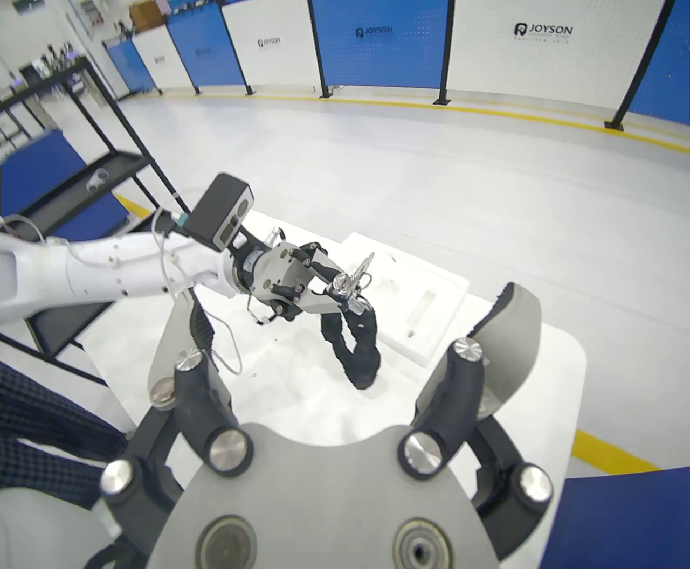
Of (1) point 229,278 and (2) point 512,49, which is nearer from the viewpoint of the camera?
(1) point 229,278

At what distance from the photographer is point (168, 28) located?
10.799ft

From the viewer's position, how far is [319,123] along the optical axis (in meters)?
2.667

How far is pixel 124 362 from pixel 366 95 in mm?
3463

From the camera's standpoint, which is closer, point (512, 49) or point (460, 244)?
point (460, 244)

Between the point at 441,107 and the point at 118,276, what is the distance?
3.015 metres

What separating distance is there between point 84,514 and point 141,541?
1.871 feet

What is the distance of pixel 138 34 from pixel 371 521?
5853 millimetres

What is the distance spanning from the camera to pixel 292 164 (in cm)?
222.8

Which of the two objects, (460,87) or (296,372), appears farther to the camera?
(460,87)

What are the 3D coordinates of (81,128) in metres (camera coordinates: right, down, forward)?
(-3.461, -2.092, 3.304)

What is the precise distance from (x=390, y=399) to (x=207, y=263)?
377 mm

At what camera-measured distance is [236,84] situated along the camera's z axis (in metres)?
3.561

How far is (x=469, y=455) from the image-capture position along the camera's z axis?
390mm

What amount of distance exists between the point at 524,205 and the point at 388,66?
2.082m

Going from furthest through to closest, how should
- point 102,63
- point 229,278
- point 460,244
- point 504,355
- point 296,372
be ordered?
point 102,63
point 460,244
point 296,372
point 229,278
point 504,355

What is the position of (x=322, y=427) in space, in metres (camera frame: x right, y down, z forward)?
(-0.018, 0.261, 0.448)

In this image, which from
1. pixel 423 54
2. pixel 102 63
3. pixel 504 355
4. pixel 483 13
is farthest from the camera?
pixel 102 63

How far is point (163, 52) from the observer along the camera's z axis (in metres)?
3.625

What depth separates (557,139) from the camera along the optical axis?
71.94 inches

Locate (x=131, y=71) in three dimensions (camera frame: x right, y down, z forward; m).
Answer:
(-3.455, -3.586, 4.113)

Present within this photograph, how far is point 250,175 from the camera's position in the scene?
2.241 m

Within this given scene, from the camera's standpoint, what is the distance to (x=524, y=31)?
1757 millimetres
